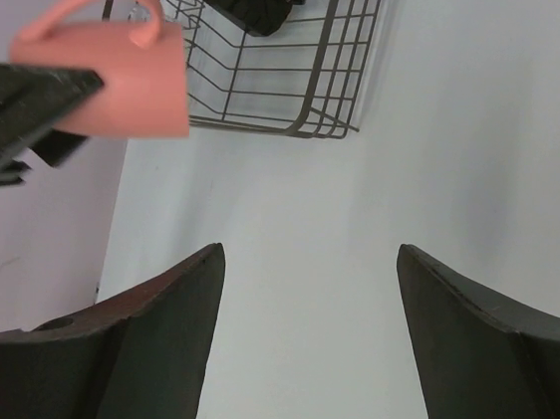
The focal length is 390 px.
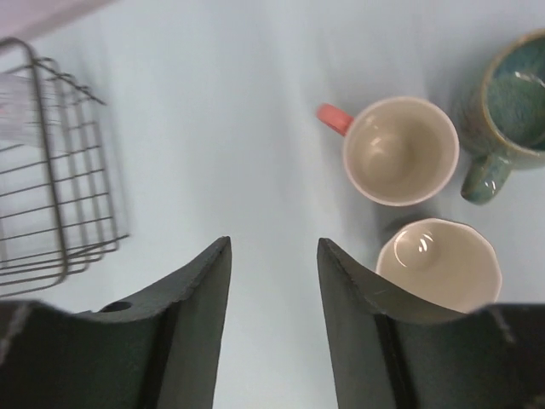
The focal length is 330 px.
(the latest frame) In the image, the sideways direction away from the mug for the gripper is left.
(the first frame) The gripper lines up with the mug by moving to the left.
